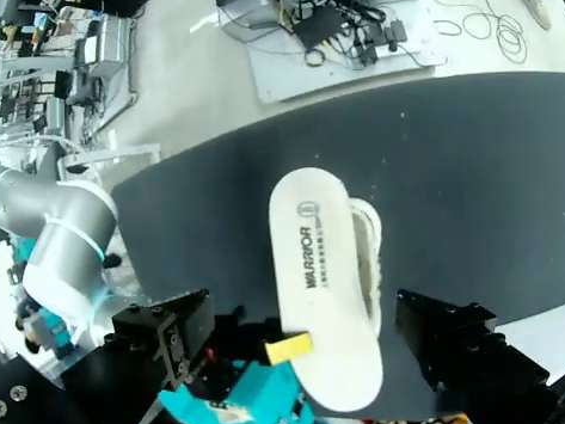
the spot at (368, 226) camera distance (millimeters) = 272
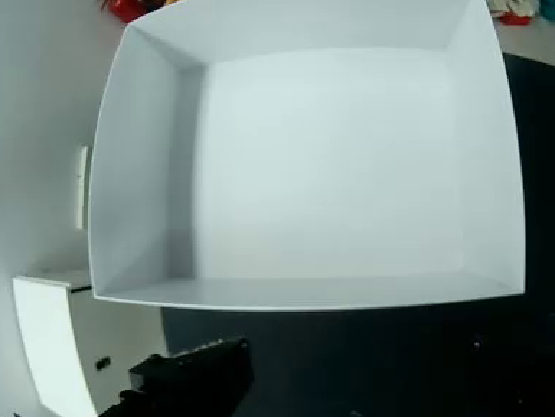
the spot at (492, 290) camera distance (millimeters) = 183
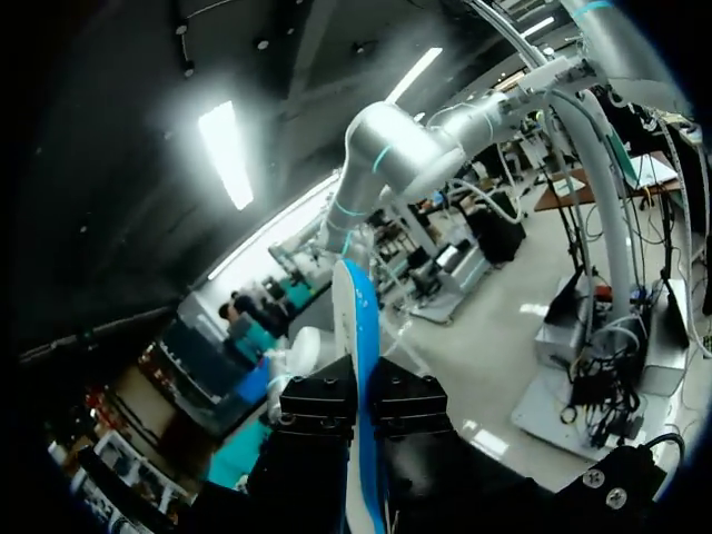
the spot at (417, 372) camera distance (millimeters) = 1528
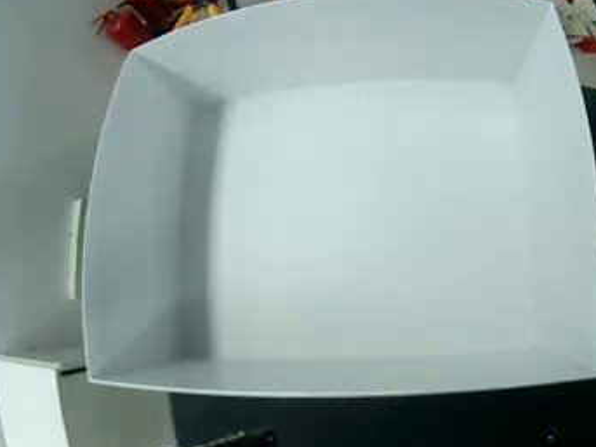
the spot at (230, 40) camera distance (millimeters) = 319
